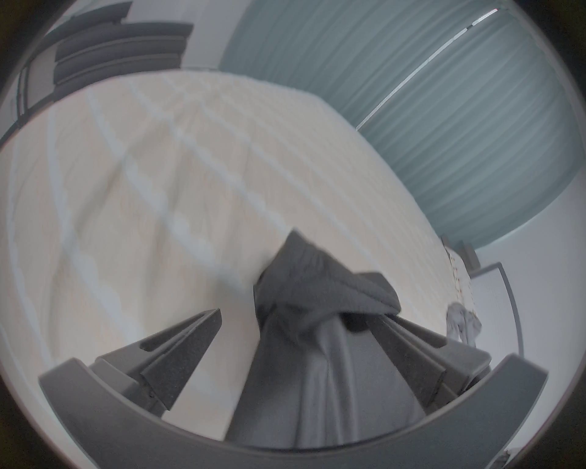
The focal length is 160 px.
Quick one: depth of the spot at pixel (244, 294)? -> 117 mm.
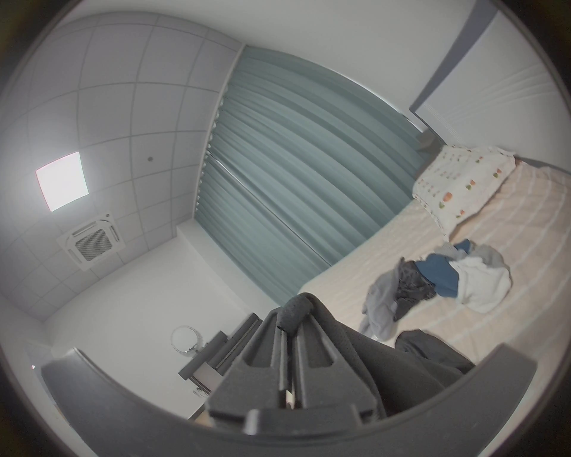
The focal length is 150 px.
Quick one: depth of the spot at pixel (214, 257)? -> 2897 mm.
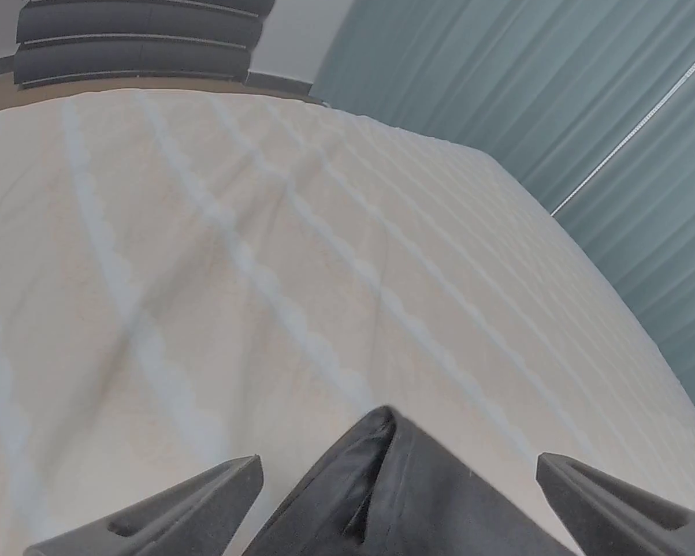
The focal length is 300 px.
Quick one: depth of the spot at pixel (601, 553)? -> 36 mm.
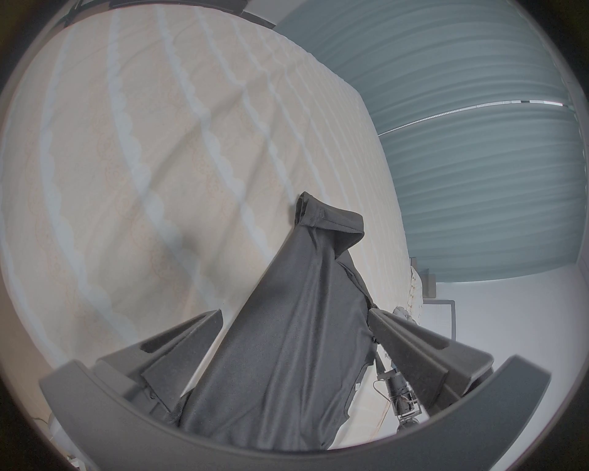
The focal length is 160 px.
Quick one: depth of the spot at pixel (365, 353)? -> 347 mm.
